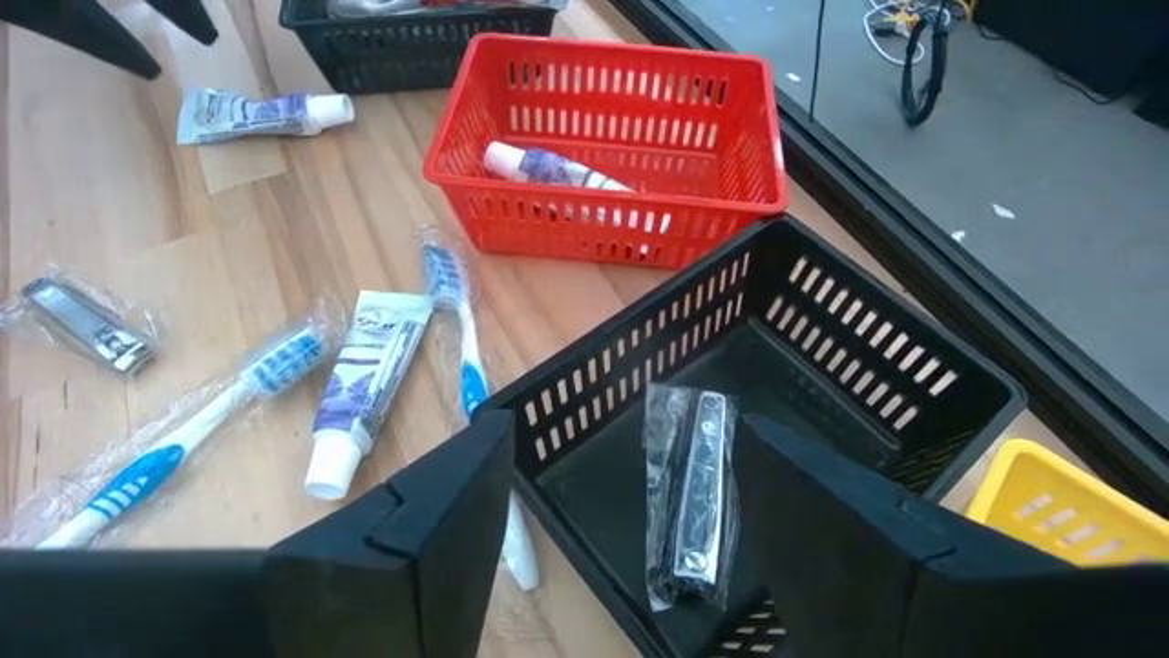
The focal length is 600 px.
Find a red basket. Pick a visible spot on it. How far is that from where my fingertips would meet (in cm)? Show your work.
Where the fingertips would meet: at (637, 432), depth: about 10.9 cm
Red basket: at (603, 101), depth: about 32.3 cm
Forward = object depth - fingertip depth = 32.3 - 10.9 = 21.4 cm
Right of the fingertips: about 0.2 cm
Down from the fingertips: about -14.4 cm
Total distance = sqrt(forward^2 + right^2 + down^2) = sqrt(21.4^2 + 0.2^2 + (-14.4)^2) = 25.8 cm
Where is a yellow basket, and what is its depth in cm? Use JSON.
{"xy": [1078, 503], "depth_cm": 18.1}
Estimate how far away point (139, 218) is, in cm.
30.3
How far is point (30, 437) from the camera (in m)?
0.236
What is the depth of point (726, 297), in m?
0.248
